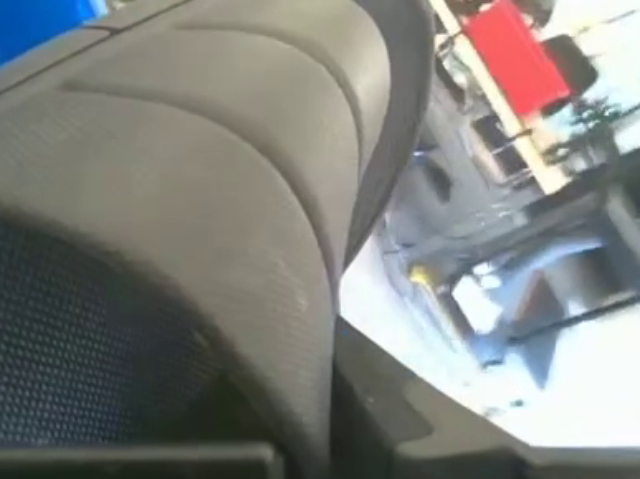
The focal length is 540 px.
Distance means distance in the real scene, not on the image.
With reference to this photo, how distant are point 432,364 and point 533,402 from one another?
87.5 centimetres

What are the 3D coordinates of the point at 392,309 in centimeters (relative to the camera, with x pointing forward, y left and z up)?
(290.7, -37.3, -37.3)

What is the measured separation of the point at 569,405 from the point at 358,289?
1.60m

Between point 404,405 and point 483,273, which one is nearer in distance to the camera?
point 404,405

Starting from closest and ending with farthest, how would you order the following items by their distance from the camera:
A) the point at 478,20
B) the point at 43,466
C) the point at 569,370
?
the point at 43,466 < the point at 478,20 < the point at 569,370

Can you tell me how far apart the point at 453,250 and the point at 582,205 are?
0.73 m

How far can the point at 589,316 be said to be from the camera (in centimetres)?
319.5

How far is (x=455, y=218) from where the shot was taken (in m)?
3.09

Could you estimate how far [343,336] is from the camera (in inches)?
3.44

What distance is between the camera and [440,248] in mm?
3166

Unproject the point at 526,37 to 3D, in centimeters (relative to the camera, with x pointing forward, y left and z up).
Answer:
(313.5, -111.5, 111.0)

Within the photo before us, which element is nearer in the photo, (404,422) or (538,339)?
(404,422)

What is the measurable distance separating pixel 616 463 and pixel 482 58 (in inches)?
119.64

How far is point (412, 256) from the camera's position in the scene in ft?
10.65

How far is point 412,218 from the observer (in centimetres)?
322.1

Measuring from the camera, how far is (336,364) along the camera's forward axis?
0.08 metres

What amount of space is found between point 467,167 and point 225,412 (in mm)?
3119

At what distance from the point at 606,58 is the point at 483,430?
355.2cm

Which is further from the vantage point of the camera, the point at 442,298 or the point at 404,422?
the point at 442,298

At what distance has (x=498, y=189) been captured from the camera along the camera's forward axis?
3031mm

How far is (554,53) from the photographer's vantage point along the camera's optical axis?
3.23m

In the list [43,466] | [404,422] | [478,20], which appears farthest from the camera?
[478,20]

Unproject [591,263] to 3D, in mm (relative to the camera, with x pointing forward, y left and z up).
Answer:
(3032, -1408, -129)
